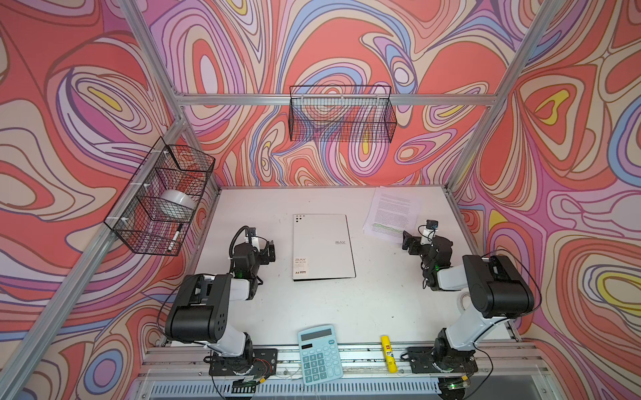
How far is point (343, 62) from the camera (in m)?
0.859
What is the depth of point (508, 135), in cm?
86.7
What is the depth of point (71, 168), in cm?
54.2
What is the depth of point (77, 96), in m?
0.563
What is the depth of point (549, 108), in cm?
72.6
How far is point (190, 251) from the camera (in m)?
1.039
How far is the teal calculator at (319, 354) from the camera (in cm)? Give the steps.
Edges: (300, 357), (338, 351)
Physical size ≈ 11.9 cm
Size in the image = √((338 - 300)² + (357 - 351)²) = 38 px
Focal length ≈ 240 px
Distance from the camera = focal length · physical size / size in the image = 240 · 11.9 / 38 = 75.2 cm
